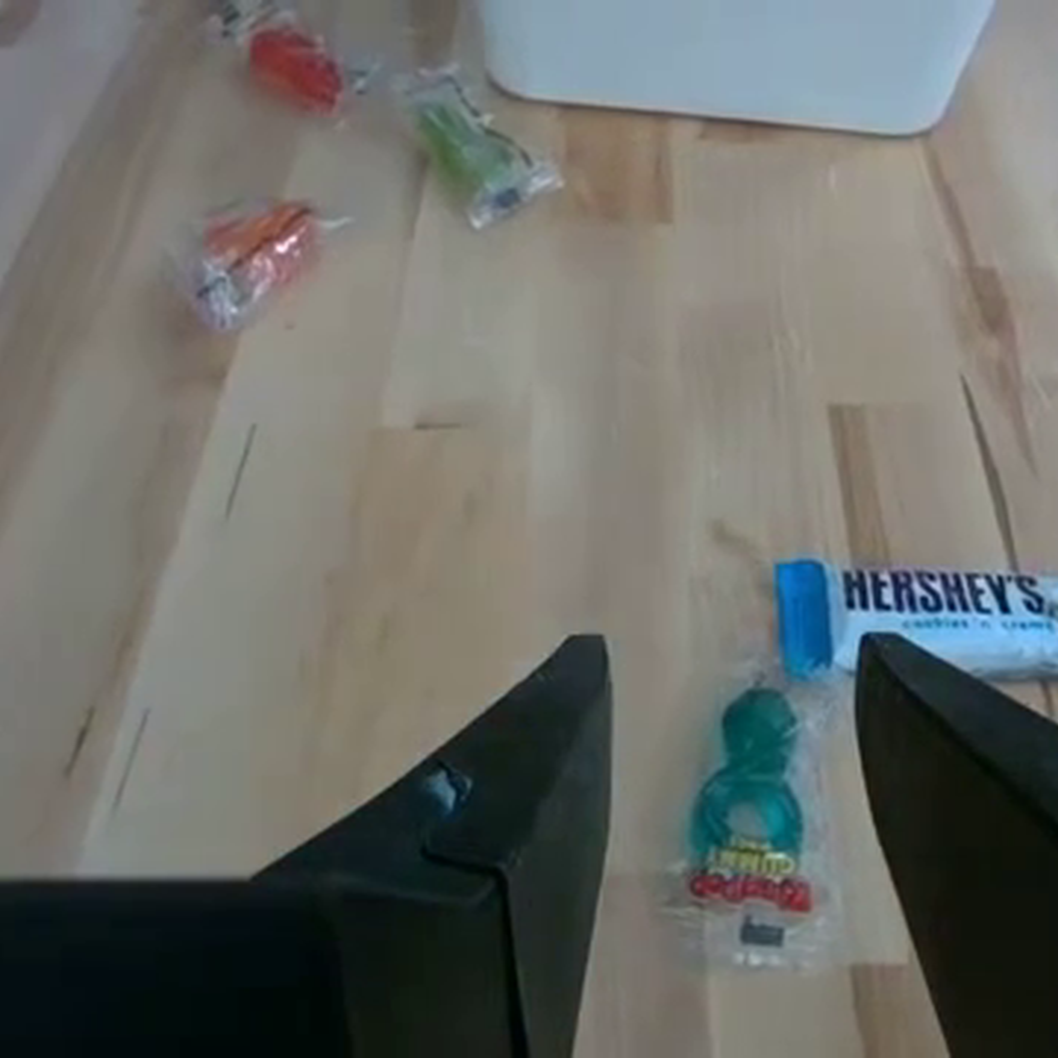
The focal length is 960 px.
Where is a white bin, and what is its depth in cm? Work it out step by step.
Position in the image: (833, 63)
Opposite edges: (489, 67), (962, 67)
Span in the image = 962 - 489 = 473 px
Real span: about 17.2 cm
Depth = focal length * real span / span in the image = 960 * 17.2 / 473 = 34.9 cm
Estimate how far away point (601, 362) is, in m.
0.291
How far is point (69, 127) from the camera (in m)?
0.338
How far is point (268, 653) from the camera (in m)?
0.231
